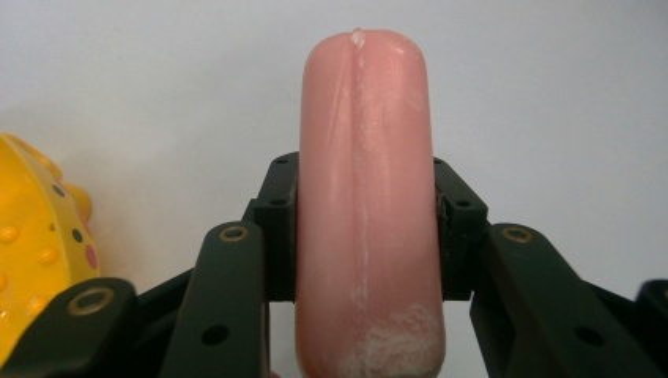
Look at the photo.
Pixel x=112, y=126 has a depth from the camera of 7.7in.
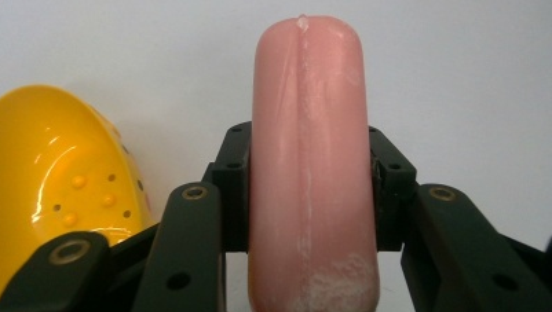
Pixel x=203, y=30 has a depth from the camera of 9.3in.
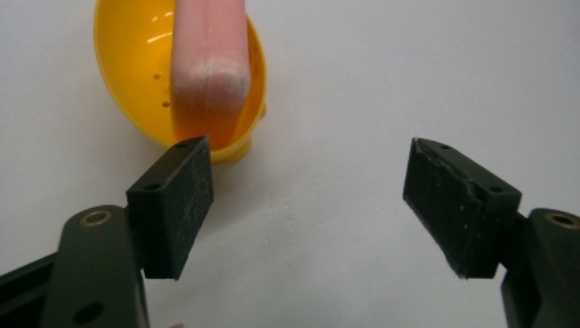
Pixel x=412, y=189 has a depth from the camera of 4.0in.
